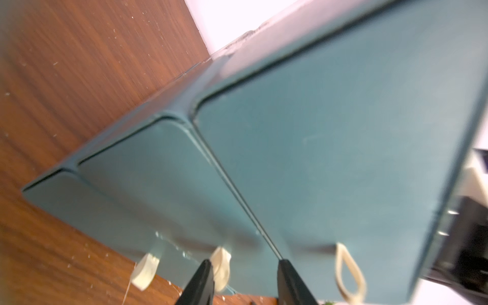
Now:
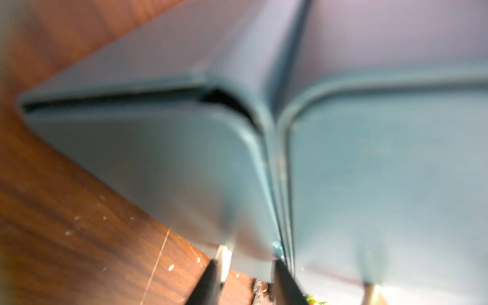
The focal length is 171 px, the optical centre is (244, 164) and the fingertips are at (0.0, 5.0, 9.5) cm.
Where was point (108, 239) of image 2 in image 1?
[93, 268]
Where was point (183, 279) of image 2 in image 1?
[156, 298]
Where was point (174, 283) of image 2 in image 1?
[147, 300]
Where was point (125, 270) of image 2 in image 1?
[105, 287]
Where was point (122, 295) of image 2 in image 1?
[104, 304]
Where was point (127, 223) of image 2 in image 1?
[103, 258]
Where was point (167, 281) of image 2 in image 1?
[141, 298]
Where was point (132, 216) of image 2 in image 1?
[107, 254]
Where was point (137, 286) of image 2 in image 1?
[115, 299]
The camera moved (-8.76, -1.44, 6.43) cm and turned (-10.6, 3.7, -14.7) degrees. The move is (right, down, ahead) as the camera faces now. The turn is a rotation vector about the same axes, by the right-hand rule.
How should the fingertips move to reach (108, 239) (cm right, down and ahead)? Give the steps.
In image 1: (93, 268)
Lens distortion: small, but non-square pixels can throw off triangulation
Depth ≈ 8.1 cm
Right of the camera ≈ -6.4 cm
Down from the camera ≈ 3.2 cm
From the fingertips = (right, down, depth) − fingertips = (-6.4, 3.2, 8.1) − (0.0, 5.0, 9.5) = (-6.4, -1.8, -1.4) cm
Between the fingers? no
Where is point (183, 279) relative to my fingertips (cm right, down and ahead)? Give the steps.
In image 1: (156, 298)
Lens distortion: small
Without the rotation = (156, 298) rotated by (10.6, -3.7, 14.7) degrees = (126, 232)
Shift in x = 126 − 183 = -57 px
Pixels from centre = 126 − 244 = -118 px
Depth = (focal length × move right − pixels from centre × move ahead) ÷ shift = (171 × (-8.76) − (-118) × 6.43) ÷ (-57) = (-1497.96 − (-758.74)) ÷ (-57) = -739.22 ÷ (-57) = 13.0 cm
Right of the camera ≈ -4.6 cm
Down from the camera ≈ 8.1 cm
From the fingertips = (right, down, depth) − fingertips = (-4.6, 8.1, 13.0) − (0.0, 5.0, 9.5) = (-4.6, 3.1, 3.5) cm
Between the fingers? no
